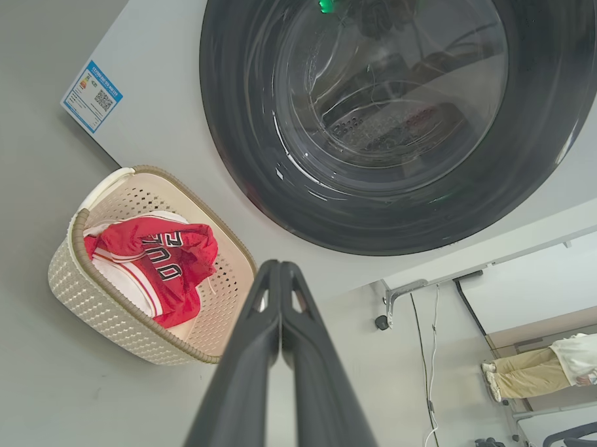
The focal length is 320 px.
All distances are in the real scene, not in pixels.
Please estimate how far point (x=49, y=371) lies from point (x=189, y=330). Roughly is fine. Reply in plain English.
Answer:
Around 178 mm.
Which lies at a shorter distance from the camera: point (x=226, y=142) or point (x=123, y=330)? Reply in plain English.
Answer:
It looks like point (x=123, y=330) is nearer.
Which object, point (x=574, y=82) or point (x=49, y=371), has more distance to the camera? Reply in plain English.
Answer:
Point (x=49, y=371), it's more distant.
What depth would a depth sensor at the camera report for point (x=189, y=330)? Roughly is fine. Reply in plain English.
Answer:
483 mm, roughly.
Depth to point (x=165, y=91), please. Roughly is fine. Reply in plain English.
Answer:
Maybe 449 mm.
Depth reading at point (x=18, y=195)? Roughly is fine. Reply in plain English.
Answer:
It's about 437 mm away.
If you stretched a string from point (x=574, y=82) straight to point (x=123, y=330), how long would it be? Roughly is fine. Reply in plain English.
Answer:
About 541 mm apart.
